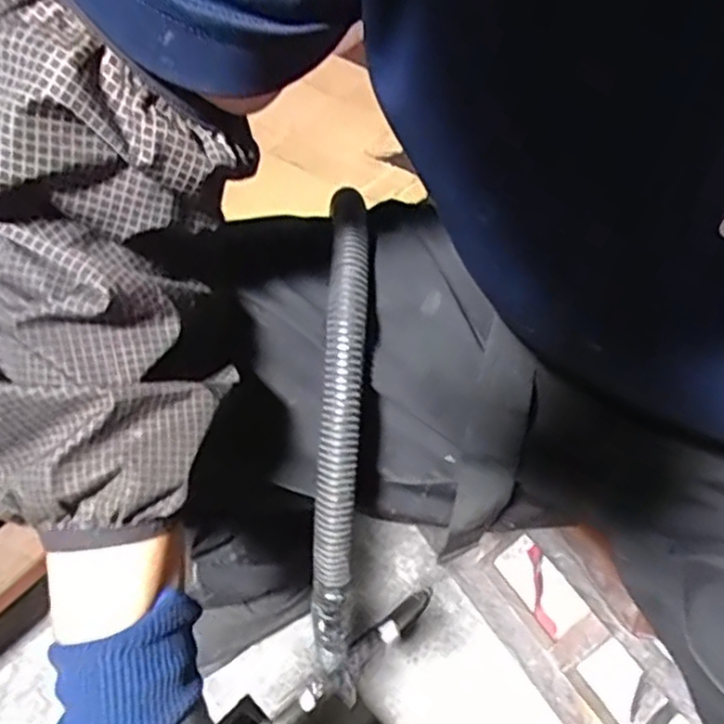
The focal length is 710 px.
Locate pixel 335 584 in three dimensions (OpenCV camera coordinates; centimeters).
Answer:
(-1.4, 12.0, 37.4)

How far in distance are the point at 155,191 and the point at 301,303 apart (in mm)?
129

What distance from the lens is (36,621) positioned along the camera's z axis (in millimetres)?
685

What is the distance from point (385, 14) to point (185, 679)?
261mm

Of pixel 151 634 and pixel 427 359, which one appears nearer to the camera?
pixel 151 634

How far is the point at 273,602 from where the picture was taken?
0.616 metres

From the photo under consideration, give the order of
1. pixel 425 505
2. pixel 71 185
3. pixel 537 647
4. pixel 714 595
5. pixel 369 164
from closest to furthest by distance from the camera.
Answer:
pixel 71 185 → pixel 714 595 → pixel 425 505 → pixel 537 647 → pixel 369 164

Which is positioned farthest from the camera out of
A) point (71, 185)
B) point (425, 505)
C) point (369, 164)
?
point (369, 164)

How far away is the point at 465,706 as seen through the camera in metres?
0.629

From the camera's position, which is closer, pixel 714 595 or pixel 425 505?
pixel 714 595

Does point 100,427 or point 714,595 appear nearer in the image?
point 100,427

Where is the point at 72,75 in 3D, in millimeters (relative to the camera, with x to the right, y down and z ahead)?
(-88, -86, 222)

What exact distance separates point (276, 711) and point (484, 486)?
370 mm

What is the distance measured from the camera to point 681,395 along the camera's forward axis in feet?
0.843

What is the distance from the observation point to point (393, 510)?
424mm

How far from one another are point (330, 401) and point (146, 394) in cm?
10.9

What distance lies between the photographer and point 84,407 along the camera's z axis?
0.884ft

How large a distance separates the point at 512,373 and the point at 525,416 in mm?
23

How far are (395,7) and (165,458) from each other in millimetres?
176

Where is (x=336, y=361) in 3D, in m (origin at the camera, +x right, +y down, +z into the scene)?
(-0.013, 0.000, 0.360)

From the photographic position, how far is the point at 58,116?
0.226 m

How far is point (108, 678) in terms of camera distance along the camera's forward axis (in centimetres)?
26.5

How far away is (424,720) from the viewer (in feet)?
2.041
